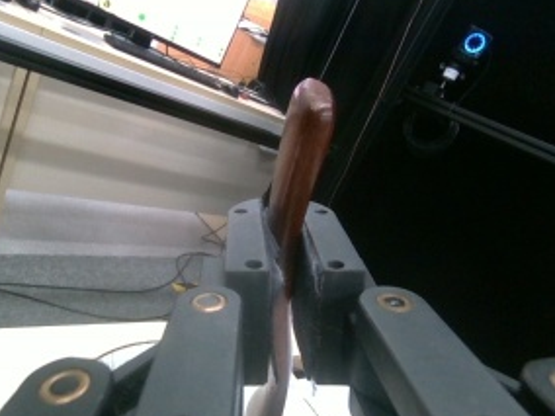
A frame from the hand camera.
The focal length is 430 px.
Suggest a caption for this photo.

A robot gripper holds a utensil upright by a desk in a dim workspace.

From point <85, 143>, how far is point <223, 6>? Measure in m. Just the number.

0.80

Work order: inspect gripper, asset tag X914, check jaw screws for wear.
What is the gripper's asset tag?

The gripper's asset tag is X914.

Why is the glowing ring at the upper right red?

The glowing ring is actually blue, not red.

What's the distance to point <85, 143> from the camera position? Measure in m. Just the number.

1.32

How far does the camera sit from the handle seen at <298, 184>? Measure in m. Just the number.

0.08

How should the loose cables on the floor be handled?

Gather and secure them so that nobody trips and nothing snags on them.

